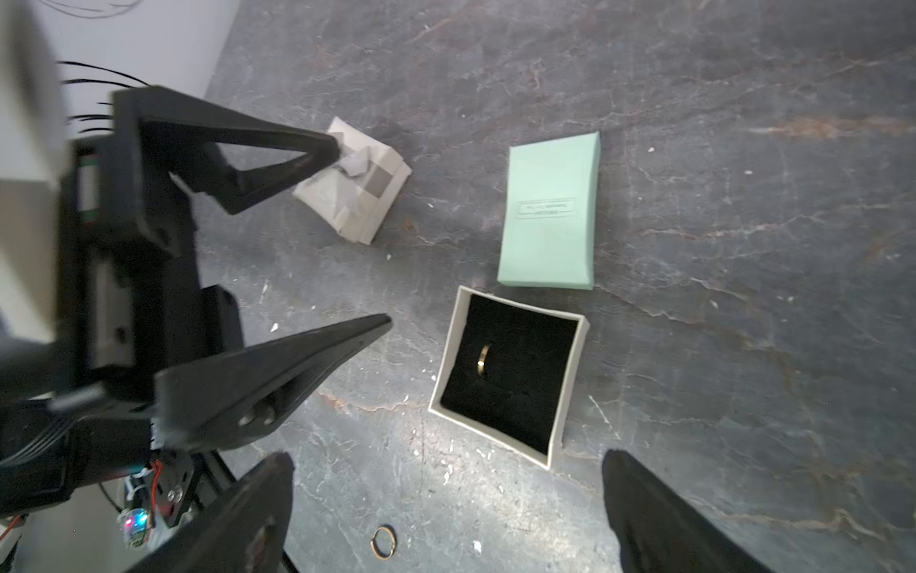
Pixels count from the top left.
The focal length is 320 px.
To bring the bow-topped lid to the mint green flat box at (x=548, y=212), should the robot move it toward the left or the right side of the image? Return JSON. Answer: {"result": "right"}
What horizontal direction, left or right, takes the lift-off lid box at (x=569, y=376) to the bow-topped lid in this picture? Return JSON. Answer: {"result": "left"}
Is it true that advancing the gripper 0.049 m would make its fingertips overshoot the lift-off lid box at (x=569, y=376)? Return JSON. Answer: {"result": false}
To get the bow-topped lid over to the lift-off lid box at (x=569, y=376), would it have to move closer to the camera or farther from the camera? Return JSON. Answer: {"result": "closer"}
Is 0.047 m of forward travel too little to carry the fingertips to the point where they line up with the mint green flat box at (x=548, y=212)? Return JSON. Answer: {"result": true}
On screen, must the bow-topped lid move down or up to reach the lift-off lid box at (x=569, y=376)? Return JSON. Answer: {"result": "down"}
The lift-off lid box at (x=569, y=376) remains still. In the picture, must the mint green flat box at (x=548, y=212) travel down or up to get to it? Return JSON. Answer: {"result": "down"}
